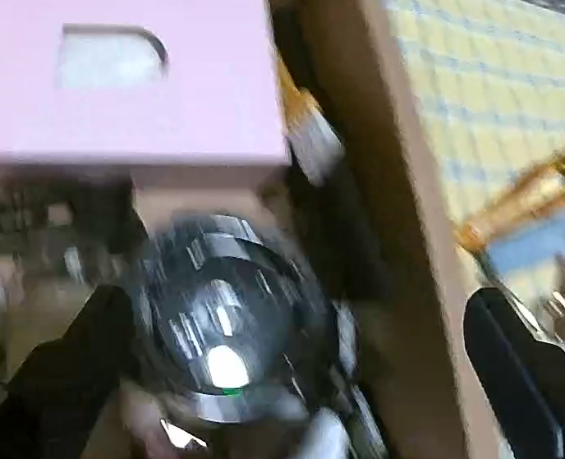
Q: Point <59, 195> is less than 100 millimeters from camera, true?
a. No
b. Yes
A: a
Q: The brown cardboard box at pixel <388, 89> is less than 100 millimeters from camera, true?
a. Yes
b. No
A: b
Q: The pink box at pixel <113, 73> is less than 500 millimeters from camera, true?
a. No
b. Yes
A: b
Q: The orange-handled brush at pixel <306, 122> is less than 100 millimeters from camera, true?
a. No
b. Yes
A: a
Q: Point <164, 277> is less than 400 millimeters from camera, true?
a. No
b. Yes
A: b
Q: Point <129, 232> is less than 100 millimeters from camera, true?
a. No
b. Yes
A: a
